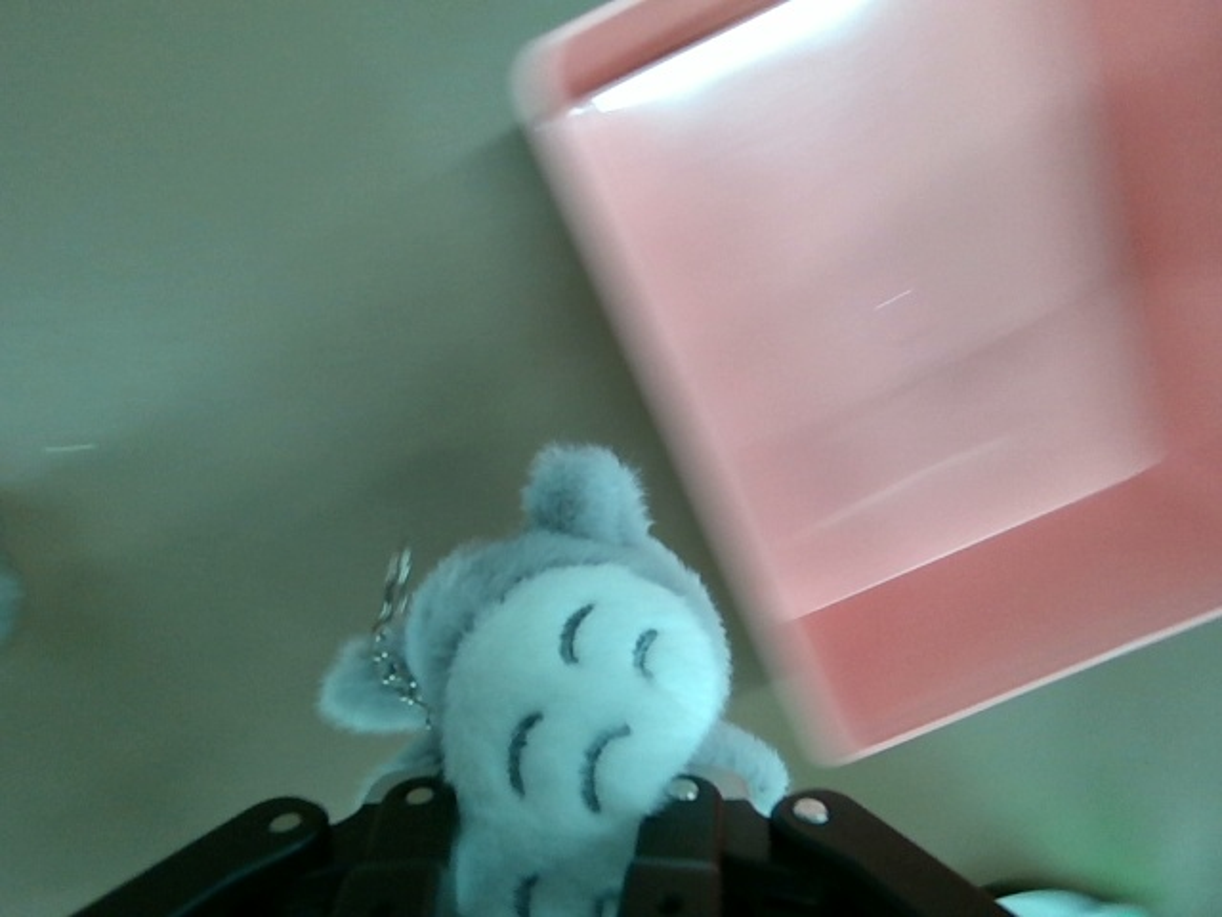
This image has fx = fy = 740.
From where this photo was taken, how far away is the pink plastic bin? Its depth is about 362 mm.
